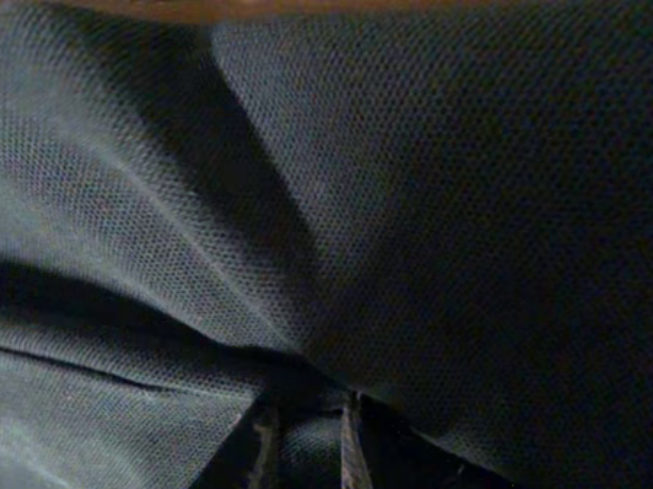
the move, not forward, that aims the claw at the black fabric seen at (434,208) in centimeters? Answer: Right by 1.8 centimetres and up by 4.9 centimetres
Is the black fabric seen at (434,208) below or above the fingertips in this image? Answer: Above
